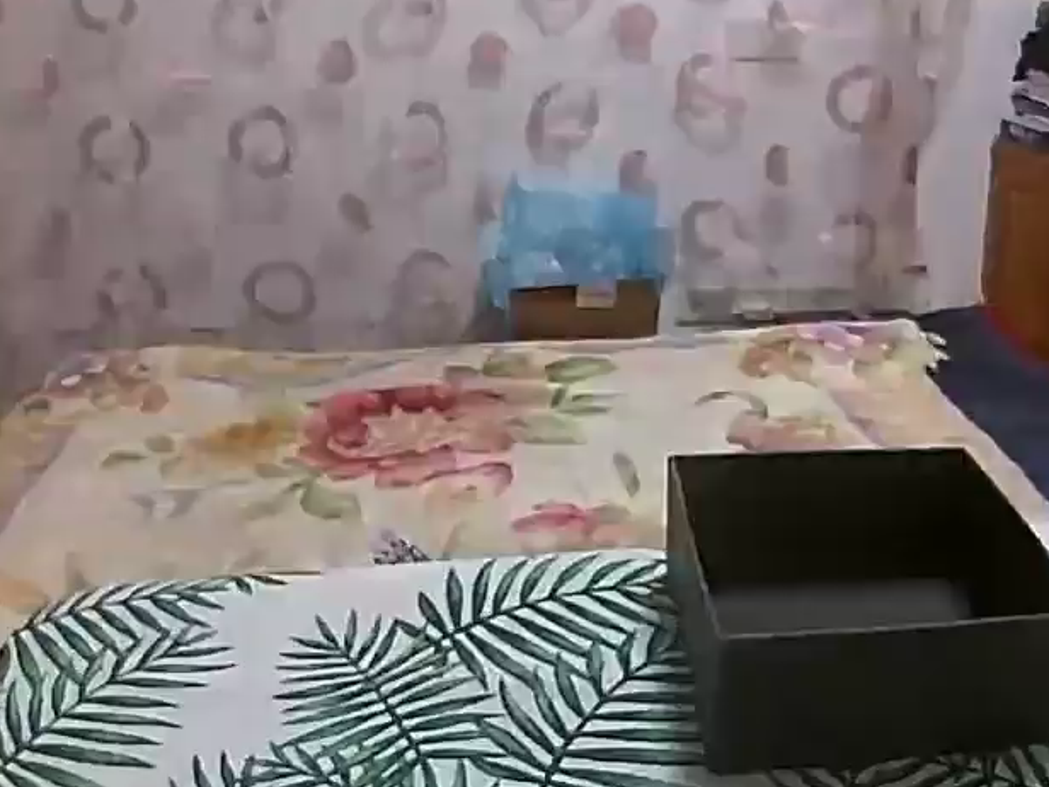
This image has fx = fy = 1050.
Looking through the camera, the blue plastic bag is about 2.120 m away.
